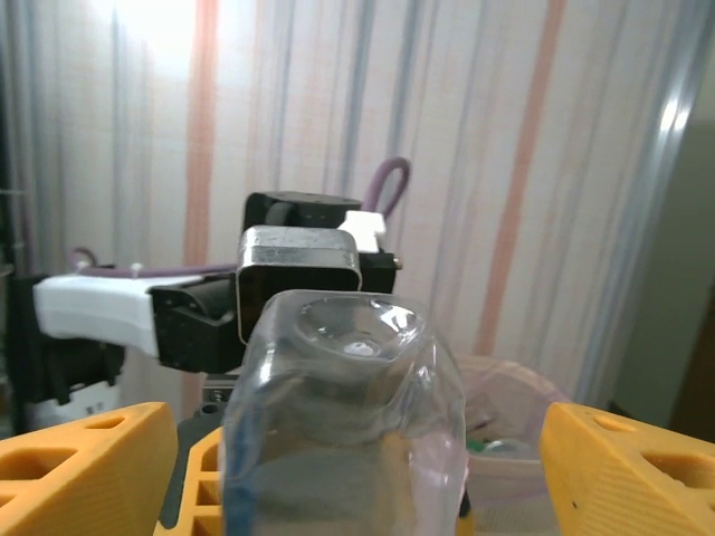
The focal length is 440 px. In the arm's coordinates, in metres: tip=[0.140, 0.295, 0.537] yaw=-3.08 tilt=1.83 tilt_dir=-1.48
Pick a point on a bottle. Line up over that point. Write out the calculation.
Bottle: at (346, 436)
Where the gripper would land: (358, 423)
Offset right in the image ≈ -0.002 m
Offset up in the image ≈ -0.002 m
Image right, in the arm's axes = (cos(yaw), sin(yaw)) = (cos(-3.08), sin(-3.08)) = (-0.998, -0.062)
Image up, in the arm's axes = (-sin(yaw), cos(yaw)) = (0.062, -0.998)
Move = offset right × image right + offset up × image up = -0.002 × (-0.998, -0.062) + (-0.002) × (0.062, -0.998) = (0.002, 0.002) m
Target = tip + move = (0.140, 0.295) + (0.002, 0.002) = (0.142, 0.297) m
Length of the move = √(0.002² + 0.002²) = 0.003 m
Lined up to begin with (within 0.02 m)? 0.003 < 0.02, so yes
